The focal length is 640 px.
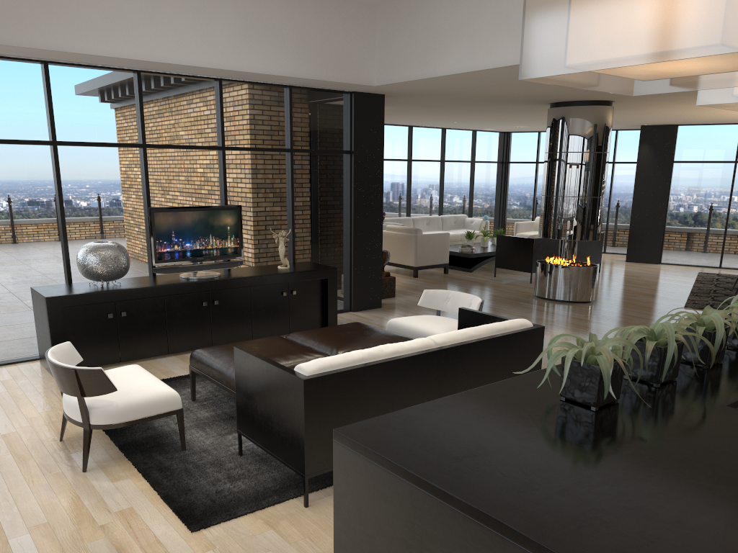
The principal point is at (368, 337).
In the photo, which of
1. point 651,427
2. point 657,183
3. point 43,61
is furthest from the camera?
point 657,183

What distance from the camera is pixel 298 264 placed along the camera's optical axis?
24.4 feet

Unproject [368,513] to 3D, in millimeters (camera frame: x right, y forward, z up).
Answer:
(-1, 1806, -499)

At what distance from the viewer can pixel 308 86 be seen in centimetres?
735

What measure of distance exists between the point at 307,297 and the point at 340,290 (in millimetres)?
1194

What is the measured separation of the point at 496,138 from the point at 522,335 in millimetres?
11943

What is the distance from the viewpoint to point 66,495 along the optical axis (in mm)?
3636

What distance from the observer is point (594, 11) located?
1452mm

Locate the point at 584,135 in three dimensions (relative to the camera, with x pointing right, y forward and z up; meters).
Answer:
(2.89, 8.52, 2.70)

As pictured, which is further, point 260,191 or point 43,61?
point 260,191

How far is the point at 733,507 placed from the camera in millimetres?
1466

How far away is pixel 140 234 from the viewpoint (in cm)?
658

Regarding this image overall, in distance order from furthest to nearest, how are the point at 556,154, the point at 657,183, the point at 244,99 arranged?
the point at 657,183 > the point at 556,154 > the point at 244,99

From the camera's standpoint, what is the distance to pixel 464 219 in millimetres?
14544

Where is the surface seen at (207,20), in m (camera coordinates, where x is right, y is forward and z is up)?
(-1.50, 5.90, 2.94)

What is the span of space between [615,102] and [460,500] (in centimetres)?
859

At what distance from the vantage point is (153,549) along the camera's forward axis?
3.13 meters

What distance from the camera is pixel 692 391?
7.37 ft

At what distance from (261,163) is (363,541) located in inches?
240

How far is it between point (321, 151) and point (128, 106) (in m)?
2.27

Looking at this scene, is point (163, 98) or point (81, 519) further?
point (163, 98)

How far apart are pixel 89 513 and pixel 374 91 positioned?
19.8ft

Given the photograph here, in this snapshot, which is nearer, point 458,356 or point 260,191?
point 458,356
